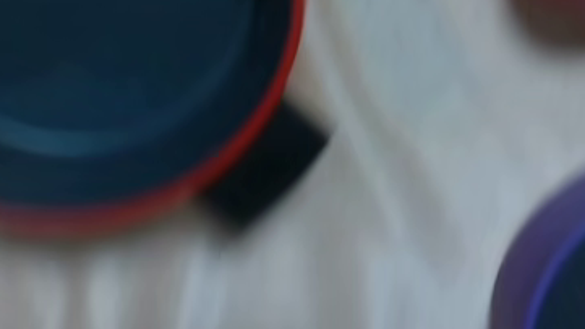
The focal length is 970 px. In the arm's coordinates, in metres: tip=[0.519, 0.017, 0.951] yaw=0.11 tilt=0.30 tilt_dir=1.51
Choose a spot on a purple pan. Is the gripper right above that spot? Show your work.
Purple pan: at (559, 290)
Spot straight below the gripper: (193, 58)
Offset right in the image: about 0.132 m
Offset up in the image: about -0.088 m
Image right, in the arm's axes = (cos(yaw), sin(yaw)) = (cos(0.11), sin(0.11)) = (0.994, 0.110)
Image up, in the arm's axes = (-sin(yaw), cos(yaw)) = (-0.110, 0.994)
Move = offset right * image right + offset up * image up = 0.132 * (0.994, 0.110) + (-0.088) * (-0.110, 0.994) = (0.141, -0.073) m
Goal = tip + move = (0.519, 0.017) + (0.141, -0.073) = (0.660, -0.056) m
Length of the move = sqrt(0.141^2 + (-0.073)^2) = 0.159 m
Lined up (within 0.02 m)? 0.159 >= 0.02, so no
